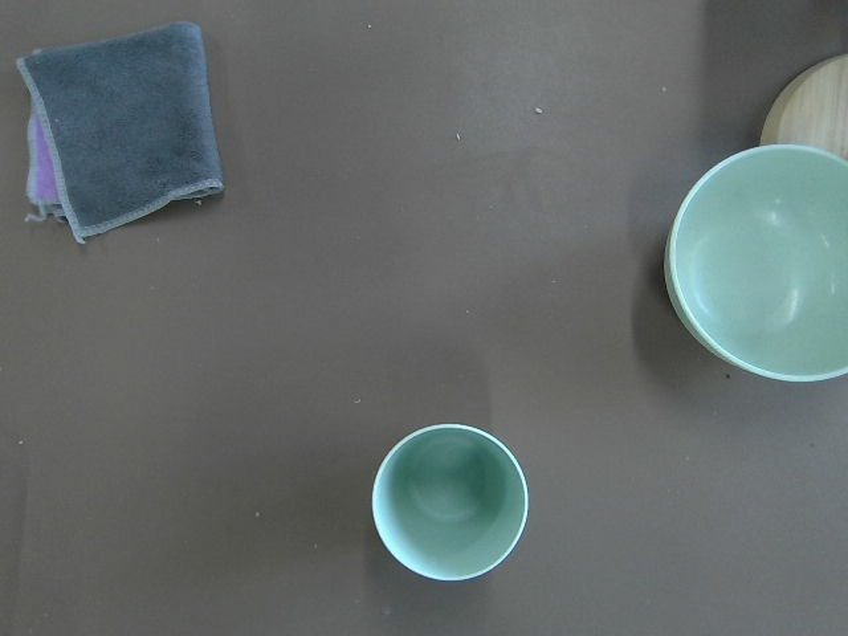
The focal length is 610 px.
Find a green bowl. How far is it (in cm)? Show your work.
Pixel: (758, 237)
Edges: (756, 149), (756, 372)
Size in pixels = 372 − 149 = 223 px
True size ≈ 12.7 cm
Distance = focal length × true size ÷ size in pixels = 610 × 12.7 ÷ 223 = 34.7 cm
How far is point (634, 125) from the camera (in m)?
0.411
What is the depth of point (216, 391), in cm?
40.0
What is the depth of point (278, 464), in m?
0.393
